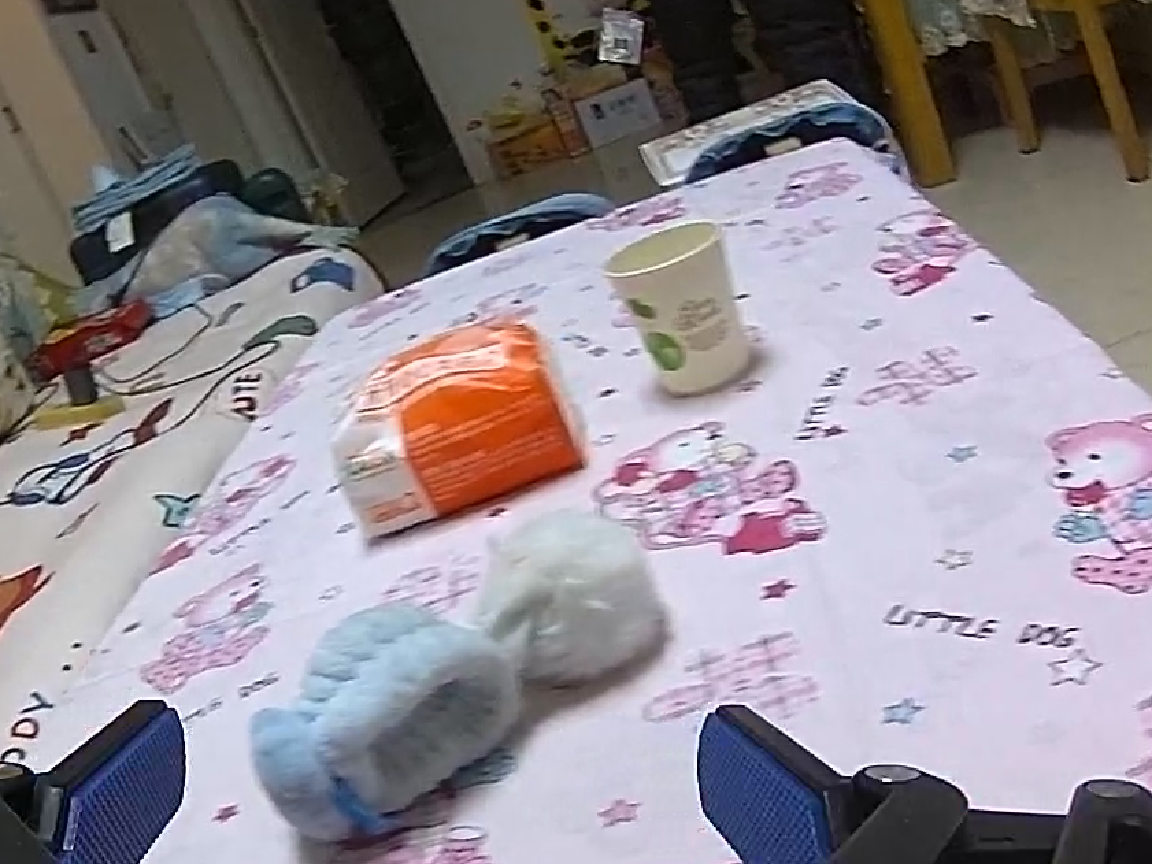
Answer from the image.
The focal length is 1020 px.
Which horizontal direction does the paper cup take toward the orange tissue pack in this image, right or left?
left

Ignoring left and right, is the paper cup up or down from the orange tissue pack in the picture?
up

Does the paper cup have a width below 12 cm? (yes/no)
Yes

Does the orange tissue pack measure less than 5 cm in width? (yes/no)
No

